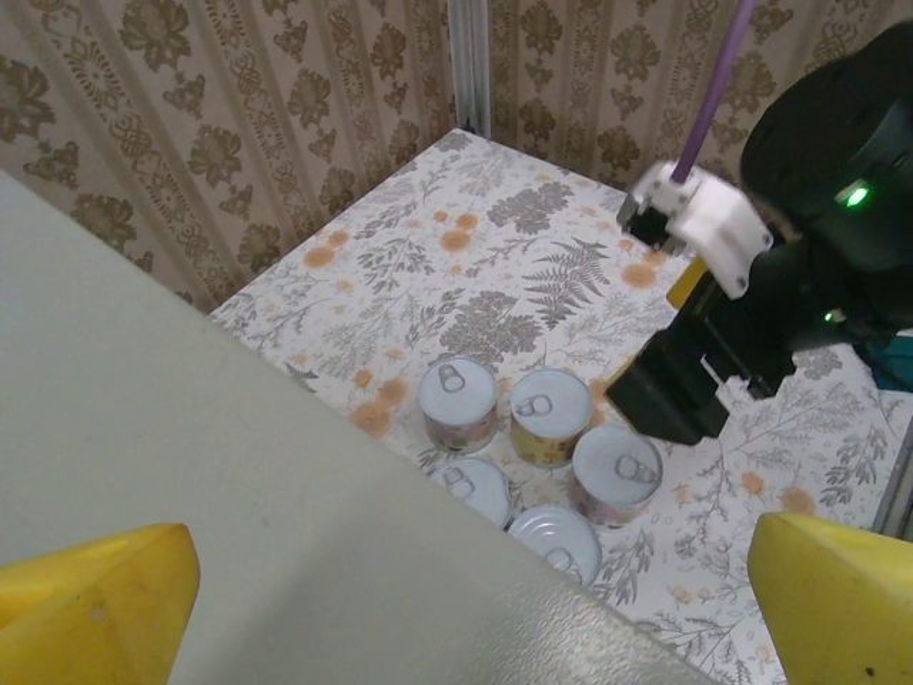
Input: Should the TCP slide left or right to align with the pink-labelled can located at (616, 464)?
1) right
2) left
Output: 1
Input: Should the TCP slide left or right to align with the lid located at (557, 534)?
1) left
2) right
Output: 2
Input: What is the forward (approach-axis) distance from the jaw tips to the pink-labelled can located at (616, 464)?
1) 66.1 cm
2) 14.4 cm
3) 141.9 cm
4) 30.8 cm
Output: 4
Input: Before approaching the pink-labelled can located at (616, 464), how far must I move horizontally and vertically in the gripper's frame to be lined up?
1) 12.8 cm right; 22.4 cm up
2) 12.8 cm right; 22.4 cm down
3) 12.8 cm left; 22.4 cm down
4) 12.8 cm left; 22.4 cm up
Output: 2
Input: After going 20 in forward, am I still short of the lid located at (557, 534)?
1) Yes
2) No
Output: 2
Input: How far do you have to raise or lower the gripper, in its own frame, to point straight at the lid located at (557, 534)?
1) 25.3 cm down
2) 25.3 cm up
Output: 1
